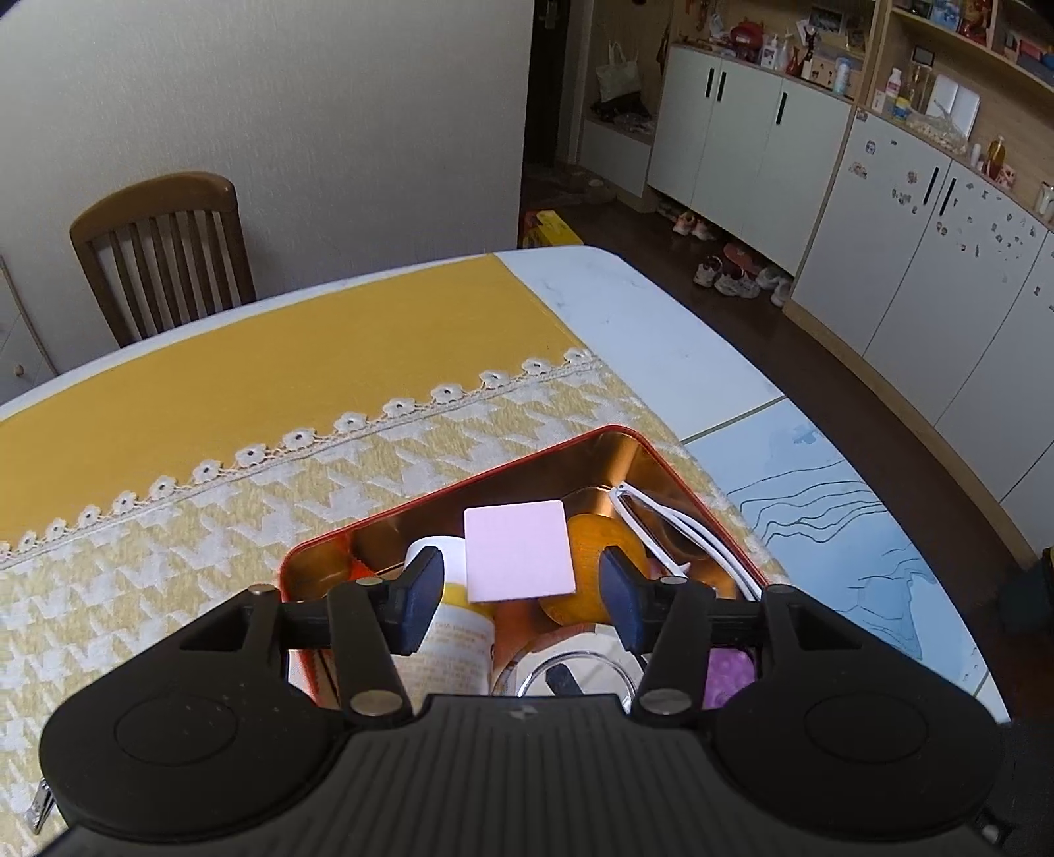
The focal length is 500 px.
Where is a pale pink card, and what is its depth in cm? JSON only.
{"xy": [518, 551], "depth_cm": 19.3}
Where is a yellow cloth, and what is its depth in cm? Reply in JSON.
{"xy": [297, 370], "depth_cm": 34.5}
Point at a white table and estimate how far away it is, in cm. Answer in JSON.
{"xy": [659, 330], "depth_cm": 41.5}
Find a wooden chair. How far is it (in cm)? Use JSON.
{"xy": [165, 251], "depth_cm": 77.5}
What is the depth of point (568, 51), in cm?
218.6
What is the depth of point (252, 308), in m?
0.40
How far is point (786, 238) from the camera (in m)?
1.68
